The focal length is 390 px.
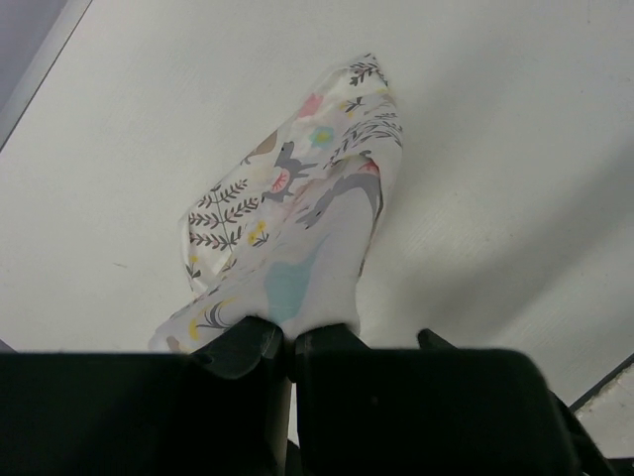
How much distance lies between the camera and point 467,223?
1.365 feet

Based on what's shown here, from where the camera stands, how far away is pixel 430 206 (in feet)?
1.365

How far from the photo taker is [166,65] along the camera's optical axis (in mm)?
416

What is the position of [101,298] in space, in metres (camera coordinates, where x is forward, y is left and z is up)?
(0.480, 0.265, -0.068)

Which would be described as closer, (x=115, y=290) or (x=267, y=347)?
(x=267, y=347)

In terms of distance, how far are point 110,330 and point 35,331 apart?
107mm

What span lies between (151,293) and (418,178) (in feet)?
1.119

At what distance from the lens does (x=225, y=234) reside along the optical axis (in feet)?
1.451

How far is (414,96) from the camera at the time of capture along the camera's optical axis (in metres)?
0.395

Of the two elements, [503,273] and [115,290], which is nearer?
[503,273]

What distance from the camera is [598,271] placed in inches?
16.25

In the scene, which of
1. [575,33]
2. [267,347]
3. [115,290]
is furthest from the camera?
[115,290]

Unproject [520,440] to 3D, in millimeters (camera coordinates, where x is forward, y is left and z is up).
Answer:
(30, -16, -15)

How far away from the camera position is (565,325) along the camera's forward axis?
42.8 centimetres

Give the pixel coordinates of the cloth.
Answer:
[308,197]

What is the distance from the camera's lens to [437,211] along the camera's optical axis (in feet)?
1.366

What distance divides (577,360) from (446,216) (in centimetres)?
22.5

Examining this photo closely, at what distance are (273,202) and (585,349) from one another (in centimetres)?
38.8
